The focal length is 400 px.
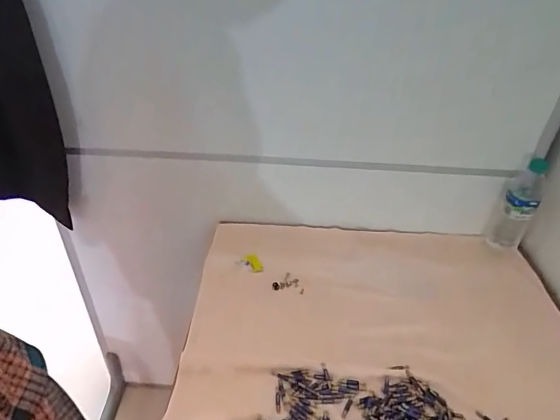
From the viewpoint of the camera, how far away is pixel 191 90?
0.668 m

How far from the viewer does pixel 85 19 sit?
0.682m

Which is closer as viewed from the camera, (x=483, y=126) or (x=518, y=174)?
(x=483, y=126)

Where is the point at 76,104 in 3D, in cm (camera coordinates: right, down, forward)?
(-42.9, -22.2, 82.5)

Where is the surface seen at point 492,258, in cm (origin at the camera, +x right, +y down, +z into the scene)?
(47.2, 10.7, 90.1)

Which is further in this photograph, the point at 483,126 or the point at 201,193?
the point at 201,193

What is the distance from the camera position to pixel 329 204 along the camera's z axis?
37.56 inches

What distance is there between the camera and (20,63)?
0.717m

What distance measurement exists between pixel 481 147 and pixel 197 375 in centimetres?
67.2

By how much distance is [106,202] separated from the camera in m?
0.988

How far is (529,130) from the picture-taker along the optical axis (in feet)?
2.583

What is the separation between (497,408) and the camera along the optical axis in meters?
0.610

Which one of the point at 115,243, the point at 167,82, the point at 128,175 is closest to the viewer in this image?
the point at 167,82

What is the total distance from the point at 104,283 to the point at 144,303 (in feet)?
0.409

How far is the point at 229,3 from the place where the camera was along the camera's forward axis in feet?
1.245

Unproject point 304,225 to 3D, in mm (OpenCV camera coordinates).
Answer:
(59, 37, 978)

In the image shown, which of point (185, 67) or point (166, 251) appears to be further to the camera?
point (166, 251)

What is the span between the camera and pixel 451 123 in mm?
691

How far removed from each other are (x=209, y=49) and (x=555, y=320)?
0.727 metres

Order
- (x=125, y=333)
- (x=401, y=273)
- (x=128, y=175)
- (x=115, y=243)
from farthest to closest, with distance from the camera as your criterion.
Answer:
(x=125, y=333)
(x=115, y=243)
(x=128, y=175)
(x=401, y=273)

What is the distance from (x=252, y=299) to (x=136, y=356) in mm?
717

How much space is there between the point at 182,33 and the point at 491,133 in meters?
0.583

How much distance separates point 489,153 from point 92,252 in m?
0.992
